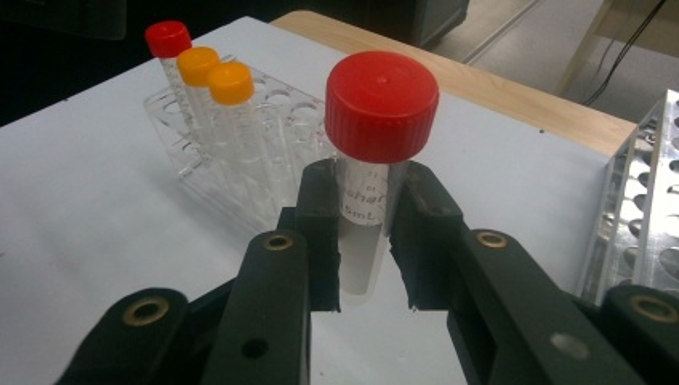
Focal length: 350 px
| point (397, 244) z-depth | 89 millimeters |
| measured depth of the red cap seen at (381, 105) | 54 millimeters |
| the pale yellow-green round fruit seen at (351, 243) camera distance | Not found |
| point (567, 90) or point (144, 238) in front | Point (144, 238) |
